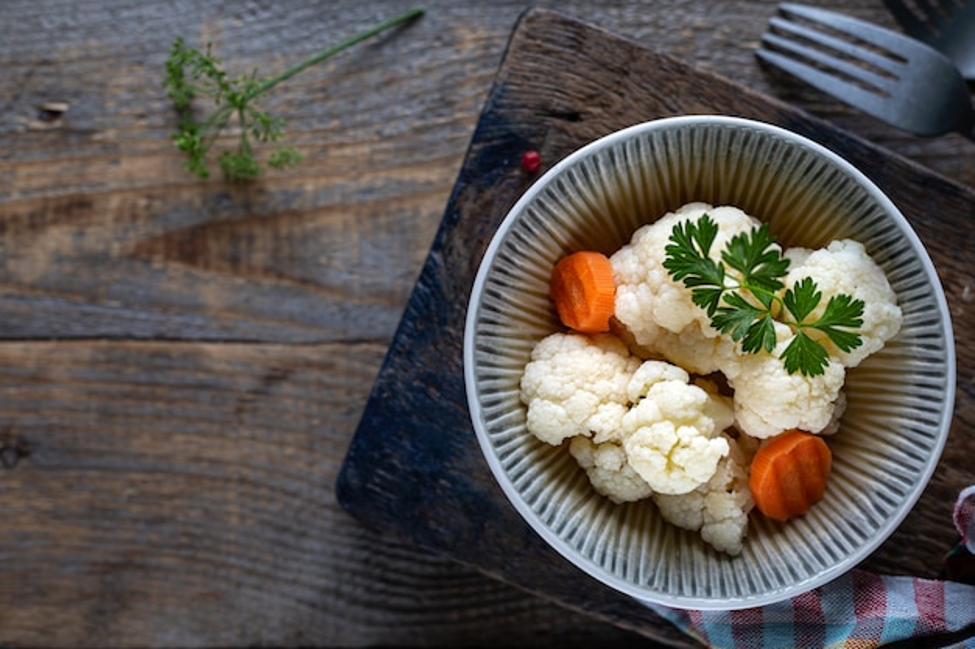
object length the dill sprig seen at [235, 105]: 11.1 centimeters
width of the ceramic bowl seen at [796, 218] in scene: 15.8 centimeters
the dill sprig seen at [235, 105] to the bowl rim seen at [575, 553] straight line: 23.6 centimeters
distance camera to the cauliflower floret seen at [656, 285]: 48.4 centimeters
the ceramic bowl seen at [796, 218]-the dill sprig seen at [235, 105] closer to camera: The ceramic bowl
